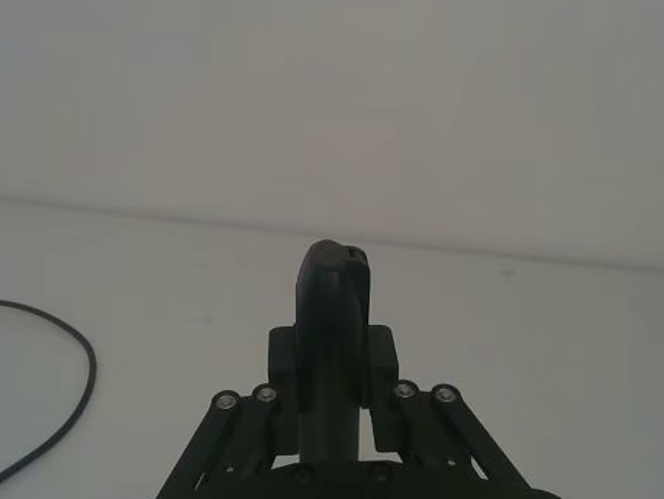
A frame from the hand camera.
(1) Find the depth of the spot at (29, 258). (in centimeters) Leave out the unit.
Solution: 51.8
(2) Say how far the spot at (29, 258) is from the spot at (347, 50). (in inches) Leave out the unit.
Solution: 13.7
